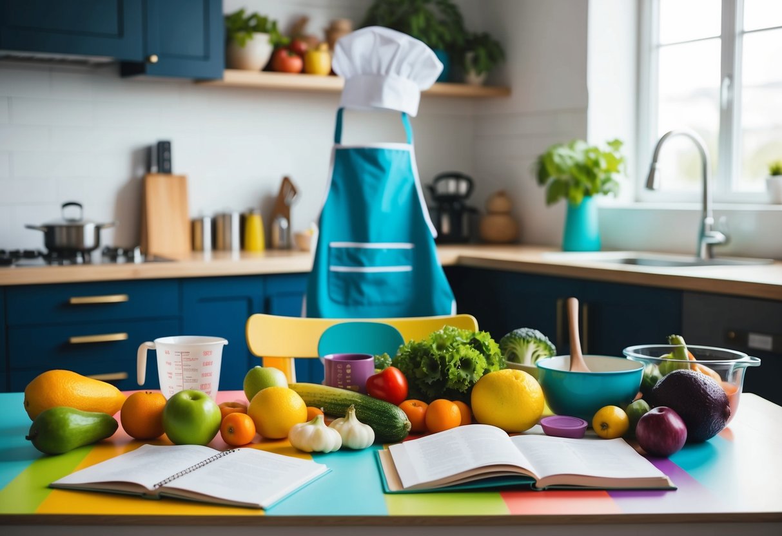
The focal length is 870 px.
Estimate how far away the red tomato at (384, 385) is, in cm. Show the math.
Edge pixels: (365, 385), (408, 385)
Physical size ≈ 6.6 cm
Size in pixels = 408 - 365 = 43 px
Distance from the camera = focal length · physical size / size in pixels = 870 · 6.6 / 43 = 133.5 cm
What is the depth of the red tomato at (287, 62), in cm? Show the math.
Edge pixels: (270, 61), (303, 61)
Physical size ≈ 13.8 cm
Size in pixels = 303 - 270 = 33 px
Distance from the camera = focal length · physical size / size in pixels = 870 · 13.8 / 33 = 363.8 cm
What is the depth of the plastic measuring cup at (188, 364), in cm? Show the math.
Edge pixels: (136, 368), (221, 368)
Physical size ≈ 13.5 cm
Size in pixels = 221 - 136 = 85 px
Distance from the camera = focal length · physical size / size in pixels = 870 · 13.5 / 85 = 138.2 cm
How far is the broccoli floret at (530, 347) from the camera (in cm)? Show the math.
Edge pixels: (499, 347), (555, 347)
Physical size ≈ 9.9 cm
Size in pixels = 555 - 499 = 56 px
Distance from the camera = focal length · physical size / size in pixels = 870 · 9.9 / 56 = 153.8 cm
